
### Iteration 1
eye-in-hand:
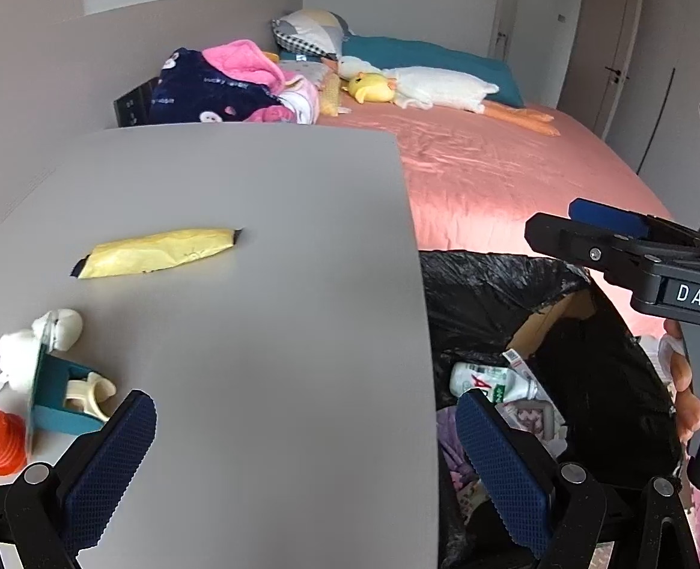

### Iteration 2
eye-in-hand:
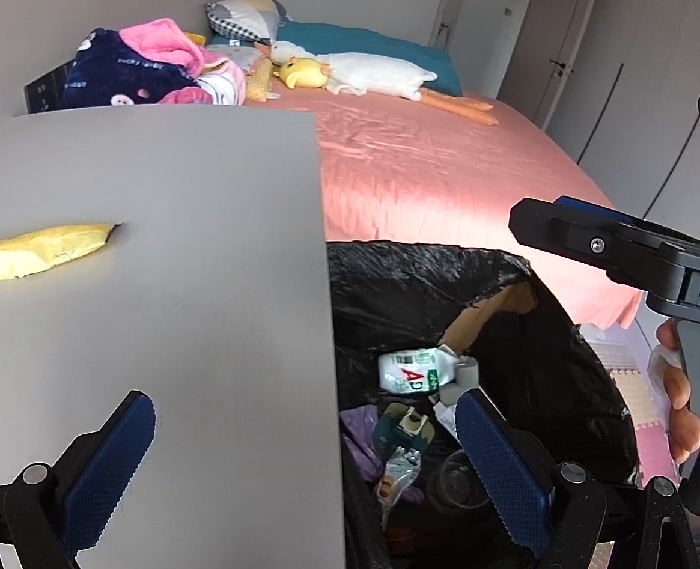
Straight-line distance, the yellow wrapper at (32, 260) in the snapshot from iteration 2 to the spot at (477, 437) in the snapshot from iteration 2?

27.5 centimetres

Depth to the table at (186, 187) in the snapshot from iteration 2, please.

29.4 centimetres

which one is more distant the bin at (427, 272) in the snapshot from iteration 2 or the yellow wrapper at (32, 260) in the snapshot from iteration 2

The bin

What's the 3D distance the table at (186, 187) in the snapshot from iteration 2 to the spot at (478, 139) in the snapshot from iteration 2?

139.1 centimetres

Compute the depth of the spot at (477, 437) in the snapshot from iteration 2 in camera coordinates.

9.6 centimetres

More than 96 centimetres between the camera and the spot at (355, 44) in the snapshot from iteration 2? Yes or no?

Yes

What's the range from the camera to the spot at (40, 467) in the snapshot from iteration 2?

5.5 centimetres

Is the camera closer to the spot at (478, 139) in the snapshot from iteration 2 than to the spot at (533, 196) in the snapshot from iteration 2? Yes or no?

No

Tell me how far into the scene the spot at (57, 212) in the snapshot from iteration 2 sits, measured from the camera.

23.8 centimetres

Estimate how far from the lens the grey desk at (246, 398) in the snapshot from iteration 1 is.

21.1 centimetres

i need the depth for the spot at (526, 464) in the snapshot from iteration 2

7.3 centimetres

